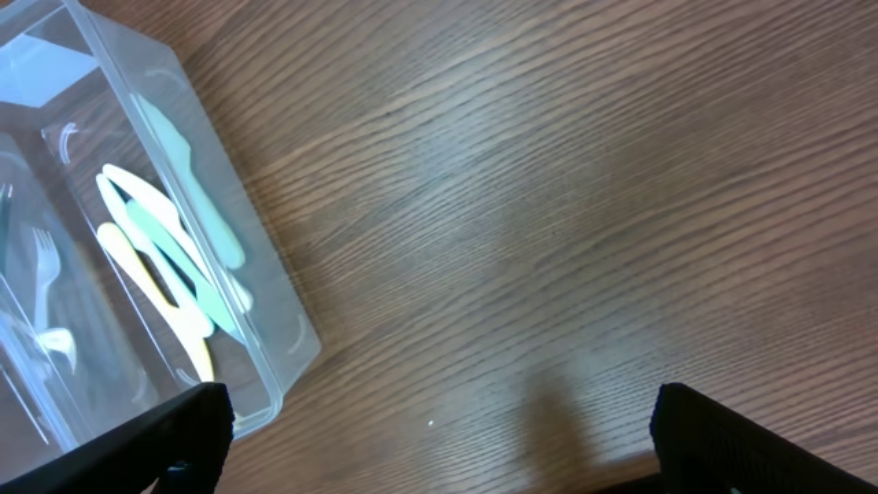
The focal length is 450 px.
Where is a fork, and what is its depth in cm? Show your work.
Position in the image: (47, 251)
Endpoints: (46, 231), (47, 327)
Size in the image = sqrt((47 - 46)^2 + (327 - 231)^2) = 96 px
Actual size ≈ 9.9 cm
Distance = focal length * actual size / size in the image = 450 * 9.9 / 96 = 46.4 cm
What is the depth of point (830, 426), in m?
0.332
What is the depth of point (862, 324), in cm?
31.6
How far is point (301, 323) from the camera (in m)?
0.384
